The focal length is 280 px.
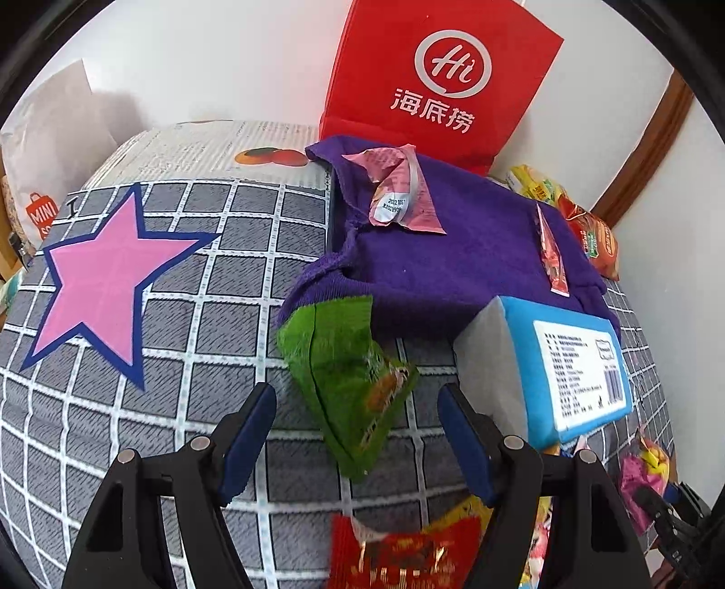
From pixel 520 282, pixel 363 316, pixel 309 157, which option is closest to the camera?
pixel 363 316

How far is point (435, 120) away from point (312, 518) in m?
0.363

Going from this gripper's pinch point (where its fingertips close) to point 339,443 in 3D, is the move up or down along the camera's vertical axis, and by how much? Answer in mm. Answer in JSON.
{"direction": "down", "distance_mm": 25}

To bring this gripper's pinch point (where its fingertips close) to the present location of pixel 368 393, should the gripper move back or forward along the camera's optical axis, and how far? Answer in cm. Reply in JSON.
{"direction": "back", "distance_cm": 2.5}

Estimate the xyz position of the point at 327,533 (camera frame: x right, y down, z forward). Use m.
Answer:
(-0.015, 0.108, 0.105)

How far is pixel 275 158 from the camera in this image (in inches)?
10.35

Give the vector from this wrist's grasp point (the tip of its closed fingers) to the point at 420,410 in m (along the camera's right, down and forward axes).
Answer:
(0.037, 0.022, 0.024)

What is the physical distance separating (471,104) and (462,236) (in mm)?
160

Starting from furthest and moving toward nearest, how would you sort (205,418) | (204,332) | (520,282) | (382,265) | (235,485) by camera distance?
(520,282), (382,265), (204,332), (205,418), (235,485)

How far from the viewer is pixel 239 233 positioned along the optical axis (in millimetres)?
188

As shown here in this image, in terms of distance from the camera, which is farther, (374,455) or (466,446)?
(374,455)

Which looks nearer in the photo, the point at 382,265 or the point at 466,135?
the point at 382,265

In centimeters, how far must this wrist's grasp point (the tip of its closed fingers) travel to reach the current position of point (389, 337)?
5.2

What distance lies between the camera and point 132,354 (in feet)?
0.404

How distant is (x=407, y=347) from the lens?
0.175m

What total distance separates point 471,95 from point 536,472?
1.091 ft

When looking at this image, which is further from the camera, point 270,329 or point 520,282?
point 520,282

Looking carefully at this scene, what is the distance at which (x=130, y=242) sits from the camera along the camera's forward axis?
0.158m

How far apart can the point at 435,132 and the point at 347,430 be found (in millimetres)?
313

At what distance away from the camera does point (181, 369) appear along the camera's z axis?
13.0cm

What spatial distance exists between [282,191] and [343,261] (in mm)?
128

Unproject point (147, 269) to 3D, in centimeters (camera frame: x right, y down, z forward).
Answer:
(-14.7, -3.2, 15.3)

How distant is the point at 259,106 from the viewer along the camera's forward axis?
29.8 centimetres

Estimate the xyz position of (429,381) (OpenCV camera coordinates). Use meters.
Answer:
(0.045, 0.042, 0.166)

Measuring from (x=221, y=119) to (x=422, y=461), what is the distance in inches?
18.35

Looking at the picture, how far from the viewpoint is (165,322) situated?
5.50 inches

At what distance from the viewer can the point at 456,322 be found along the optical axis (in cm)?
16.5
